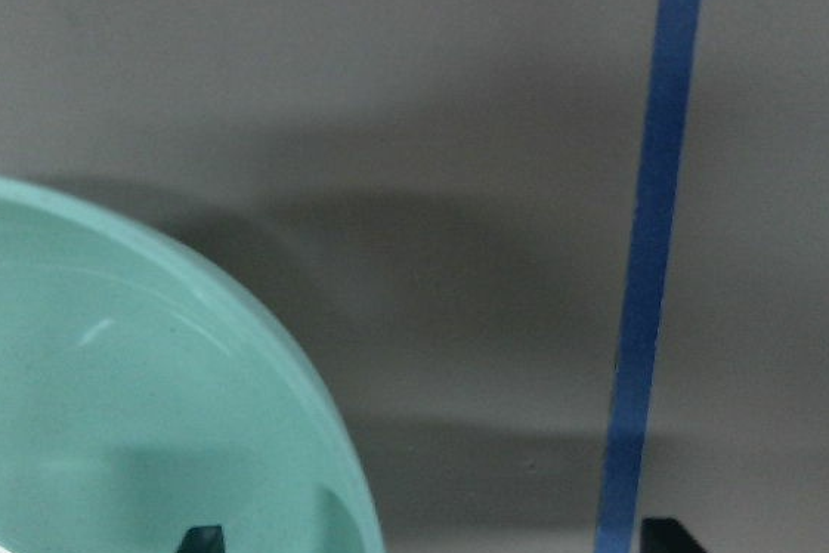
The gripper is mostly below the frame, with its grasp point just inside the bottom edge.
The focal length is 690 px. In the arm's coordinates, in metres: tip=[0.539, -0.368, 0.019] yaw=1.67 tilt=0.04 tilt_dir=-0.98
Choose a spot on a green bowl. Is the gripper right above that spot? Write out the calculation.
Green bowl: pixel (102, 399)
Where the gripper would land: (425, 500)
Offset right in the picture ≈ -0.080 m
Offset up in the picture ≈ 0.031 m
Picture right, in the arm's axes = (cos(yaw), sin(yaw)) = (cos(1.67), sin(1.67)) = (-0.099, 0.995)
Picture up, in the arm's axes = (-sin(yaw), cos(yaw)) = (-0.995, -0.099)
Move = offset right × picture right + offset up × picture up = -0.080 × (-0.099, 0.995) + 0.031 × (-0.995, -0.099) = (-0.023, -0.083) m
New position = tip + move = (0.539, -0.368) + (-0.023, -0.083) = (0.516, -0.451) m
Length of the move = √((-0.023)² + (-0.083)²) = 0.086 m
Lined up (within 0.02 m)? 0.086 ≥ 0.02, so no
